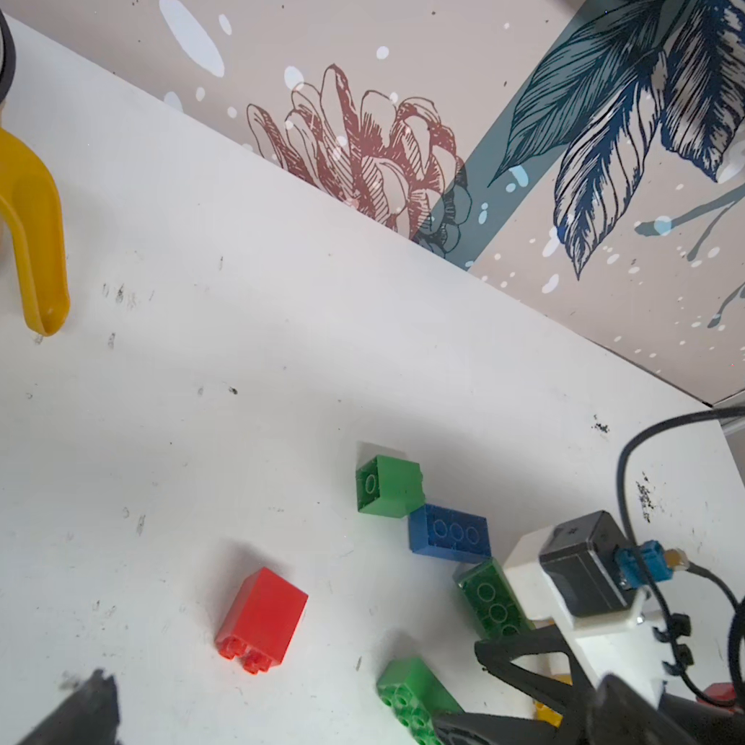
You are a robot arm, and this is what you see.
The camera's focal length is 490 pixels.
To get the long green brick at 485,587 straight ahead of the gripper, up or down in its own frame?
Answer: down
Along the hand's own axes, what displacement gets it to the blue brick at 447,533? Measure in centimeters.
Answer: 7.4 to the right, then 14.9 down, then 23.2 forward
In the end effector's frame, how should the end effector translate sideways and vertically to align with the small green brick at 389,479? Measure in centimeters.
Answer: 2.8 to the right, then 10.2 down
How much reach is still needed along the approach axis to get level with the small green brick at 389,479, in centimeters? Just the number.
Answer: 23.0
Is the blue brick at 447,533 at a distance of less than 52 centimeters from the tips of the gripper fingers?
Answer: Yes.
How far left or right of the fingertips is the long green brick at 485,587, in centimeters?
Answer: 10.3 to the right
